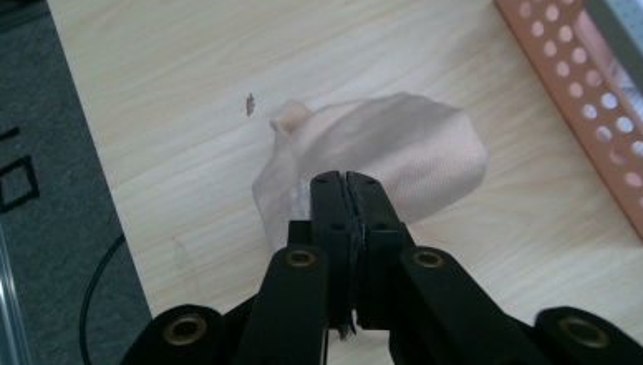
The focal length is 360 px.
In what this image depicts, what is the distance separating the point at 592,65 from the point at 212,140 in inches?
9.05

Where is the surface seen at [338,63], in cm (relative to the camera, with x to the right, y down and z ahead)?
(1.2, -8.3, 25.3)

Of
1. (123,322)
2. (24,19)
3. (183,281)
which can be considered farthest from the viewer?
(24,19)

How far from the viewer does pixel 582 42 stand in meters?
0.20

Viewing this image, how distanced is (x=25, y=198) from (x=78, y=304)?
319 millimetres

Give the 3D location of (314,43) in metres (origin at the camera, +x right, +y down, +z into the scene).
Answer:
(-0.005, -0.099, 0.256)

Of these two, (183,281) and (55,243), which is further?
(55,243)

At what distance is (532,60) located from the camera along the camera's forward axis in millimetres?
242

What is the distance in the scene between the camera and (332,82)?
9.86 inches

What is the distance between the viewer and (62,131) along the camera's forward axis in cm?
94.2

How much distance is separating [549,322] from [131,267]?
3.165ft

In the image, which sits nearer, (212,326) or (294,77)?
(212,326)

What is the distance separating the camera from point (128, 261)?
86.6 centimetres

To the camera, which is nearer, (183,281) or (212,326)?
(212,326)

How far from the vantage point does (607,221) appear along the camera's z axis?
226 millimetres

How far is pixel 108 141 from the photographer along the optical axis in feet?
0.81

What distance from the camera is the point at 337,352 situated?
216 millimetres

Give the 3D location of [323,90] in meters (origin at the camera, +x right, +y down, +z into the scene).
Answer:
(0.002, -0.064, 0.249)

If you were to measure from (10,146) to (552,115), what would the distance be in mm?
1217

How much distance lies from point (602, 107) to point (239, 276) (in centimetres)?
23.5

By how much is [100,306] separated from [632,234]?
0.99 m

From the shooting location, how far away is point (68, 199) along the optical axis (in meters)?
0.90

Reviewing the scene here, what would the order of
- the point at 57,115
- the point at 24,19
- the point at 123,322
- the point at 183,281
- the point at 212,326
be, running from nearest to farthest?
the point at 212,326 < the point at 183,281 < the point at 123,322 < the point at 57,115 < the point at 24,19
